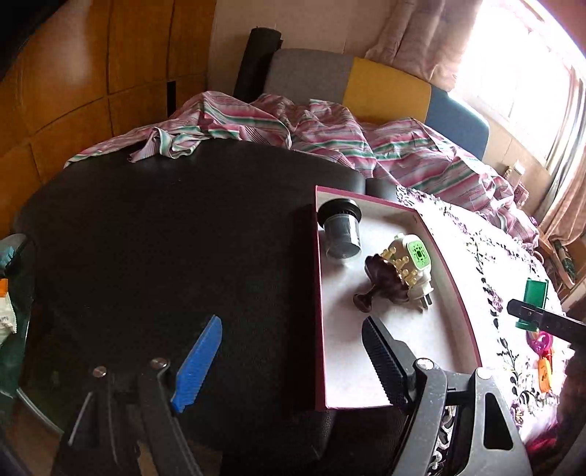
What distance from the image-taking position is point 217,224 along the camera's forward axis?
29.7 cm

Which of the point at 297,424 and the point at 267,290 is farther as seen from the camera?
the point at 267,290

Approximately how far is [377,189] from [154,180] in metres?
0.459

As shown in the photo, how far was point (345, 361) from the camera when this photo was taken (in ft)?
0.616

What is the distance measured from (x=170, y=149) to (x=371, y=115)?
817 mm

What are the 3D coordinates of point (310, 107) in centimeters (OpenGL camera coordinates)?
(7.5, 56.7, -71.9)

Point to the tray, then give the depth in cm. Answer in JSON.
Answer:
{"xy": [370, 377], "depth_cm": 17.9}

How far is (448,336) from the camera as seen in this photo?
0.214 meters

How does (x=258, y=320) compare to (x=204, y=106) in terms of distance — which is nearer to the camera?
(x=258, y=320)

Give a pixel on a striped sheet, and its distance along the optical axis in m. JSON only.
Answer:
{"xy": [330, 128], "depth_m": 0.630}

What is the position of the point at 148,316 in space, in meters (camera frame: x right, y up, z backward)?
(-0.146, -0.062, -0.192)

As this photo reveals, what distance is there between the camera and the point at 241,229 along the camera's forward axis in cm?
29.7

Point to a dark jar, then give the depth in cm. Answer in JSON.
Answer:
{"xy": [342, 234], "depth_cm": 24.8}

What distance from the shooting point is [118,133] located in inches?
25.03

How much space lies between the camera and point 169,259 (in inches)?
9.60

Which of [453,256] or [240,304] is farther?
[453,256]

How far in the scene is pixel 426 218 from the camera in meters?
0.405

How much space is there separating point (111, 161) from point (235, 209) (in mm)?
431

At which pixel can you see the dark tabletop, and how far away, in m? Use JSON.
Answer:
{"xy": [147, 238], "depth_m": 0.260}

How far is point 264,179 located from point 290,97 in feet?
2.393

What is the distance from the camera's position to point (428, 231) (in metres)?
0.308
